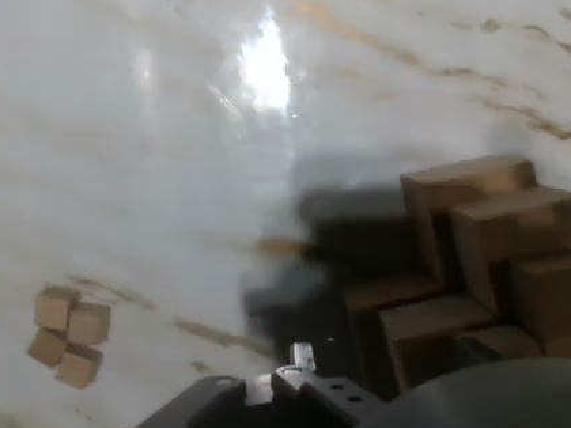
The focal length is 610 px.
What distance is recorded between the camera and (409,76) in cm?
38.1

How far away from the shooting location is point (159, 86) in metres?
0.383

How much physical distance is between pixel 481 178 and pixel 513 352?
103mm

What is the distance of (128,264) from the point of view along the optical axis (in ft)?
1.302

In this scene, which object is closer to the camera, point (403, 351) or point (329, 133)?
point (403, 351)

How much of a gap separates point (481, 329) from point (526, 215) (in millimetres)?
56

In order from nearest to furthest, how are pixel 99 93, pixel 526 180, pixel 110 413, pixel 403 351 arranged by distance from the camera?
pixel 403 351
pixel 526 180
pixel 99 93
pixel 110 413

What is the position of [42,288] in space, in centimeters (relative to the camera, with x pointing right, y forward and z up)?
(-15.8, 39.9, -4.9)

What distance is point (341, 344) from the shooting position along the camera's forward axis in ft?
1.325

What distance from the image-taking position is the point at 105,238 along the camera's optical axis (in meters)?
0.395

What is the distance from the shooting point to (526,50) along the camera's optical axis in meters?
0.379

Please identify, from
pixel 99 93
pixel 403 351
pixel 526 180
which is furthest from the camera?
pixel 99 93

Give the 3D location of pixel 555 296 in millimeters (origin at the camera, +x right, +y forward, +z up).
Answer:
(112, 258, -34)

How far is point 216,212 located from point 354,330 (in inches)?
4.61

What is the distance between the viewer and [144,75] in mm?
382

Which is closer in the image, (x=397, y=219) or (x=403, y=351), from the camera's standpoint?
(x=403, y=351)

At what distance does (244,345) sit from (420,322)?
14.1cm

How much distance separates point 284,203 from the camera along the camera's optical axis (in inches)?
15.43

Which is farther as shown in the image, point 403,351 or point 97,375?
point 97,375

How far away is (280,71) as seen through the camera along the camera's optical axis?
381 mm

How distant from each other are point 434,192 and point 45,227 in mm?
243

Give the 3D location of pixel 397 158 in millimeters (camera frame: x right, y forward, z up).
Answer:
(71, 388, 35)

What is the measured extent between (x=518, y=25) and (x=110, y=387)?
1.135 ft
